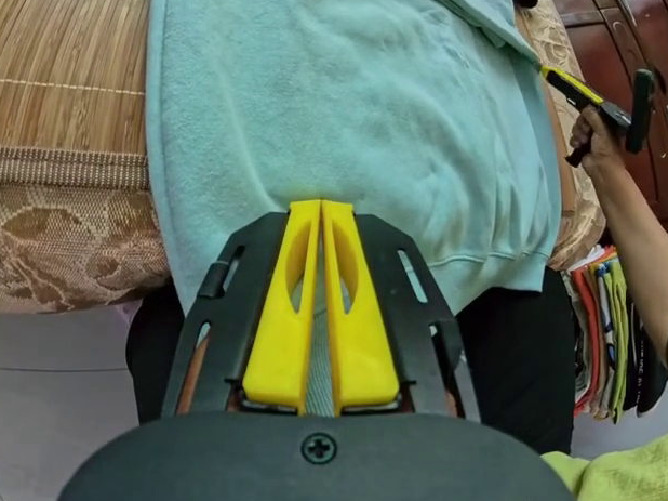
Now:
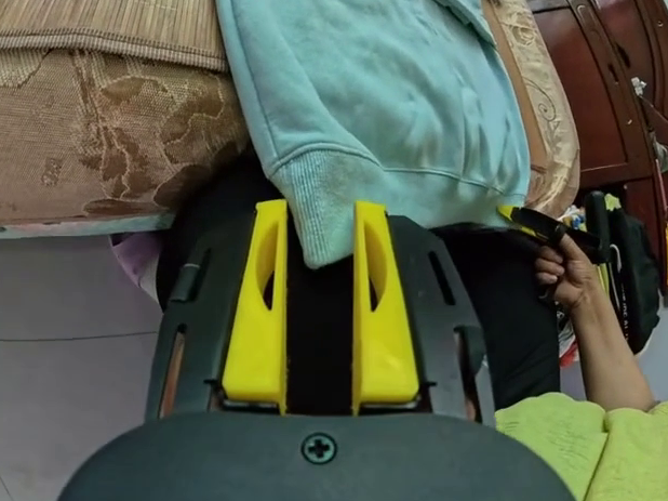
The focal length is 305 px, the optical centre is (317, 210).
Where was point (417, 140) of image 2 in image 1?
[438, 228]
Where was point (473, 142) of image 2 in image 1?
[504, 209]
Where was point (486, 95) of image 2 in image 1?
[519, 140]
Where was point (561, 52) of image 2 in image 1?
[595, 73]
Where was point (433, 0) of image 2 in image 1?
[464, 20]
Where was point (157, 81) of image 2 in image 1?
[66, 210]
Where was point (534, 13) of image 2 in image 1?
[567, 28]
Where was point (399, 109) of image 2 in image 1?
[416, 193]
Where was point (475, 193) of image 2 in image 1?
[500, 265]
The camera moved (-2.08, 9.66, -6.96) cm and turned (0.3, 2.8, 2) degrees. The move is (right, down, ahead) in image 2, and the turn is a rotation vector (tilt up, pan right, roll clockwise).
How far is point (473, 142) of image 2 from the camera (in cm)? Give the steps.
Same point in image 1: (504, 209)
Lens distortion: too large to triangulate
Depth by eye ≈ 41.7 cm
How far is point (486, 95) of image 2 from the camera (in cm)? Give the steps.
Same point in image 1: (519, 140)
Lens distortion: too large to triangulate
Depth by eye ≈ 49.8 cm
